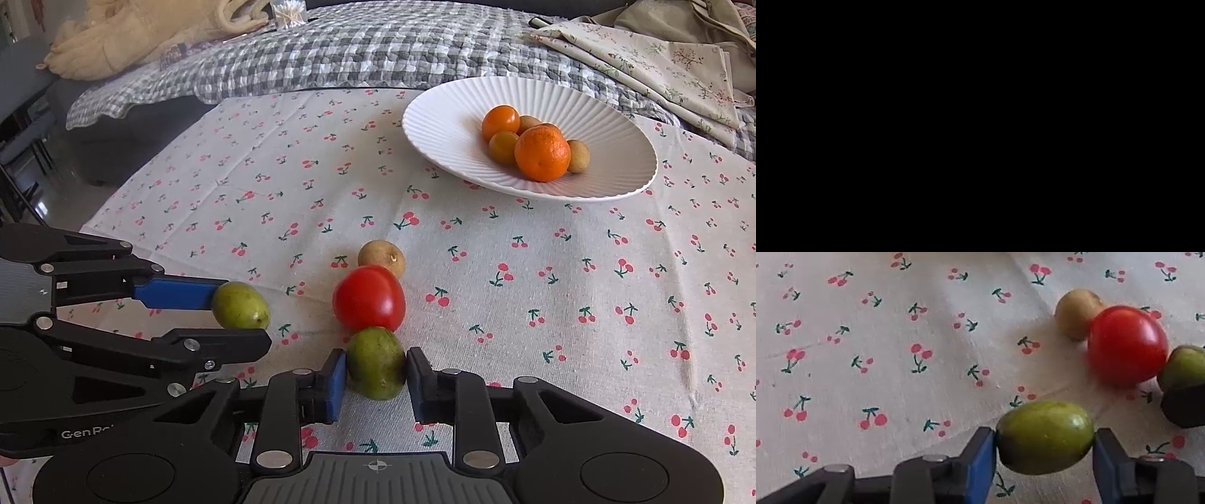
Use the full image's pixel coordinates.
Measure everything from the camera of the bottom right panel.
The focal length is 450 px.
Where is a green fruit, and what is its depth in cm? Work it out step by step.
Pixel: (1045, 437)
Opposite edges: (1042, 401), (1050, 474)
Apparent size = sqrt((1050 - 1042)^2 + (474 - 401)^2) = 73 px
Actual size ≈ 2.4 cm
Distance from the camera = focal length * actual size / apparent size = 450 * 2.4 / 73 = 14.8 cm
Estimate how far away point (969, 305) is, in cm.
24.6
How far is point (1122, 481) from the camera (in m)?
0.10
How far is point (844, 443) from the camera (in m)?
0.19
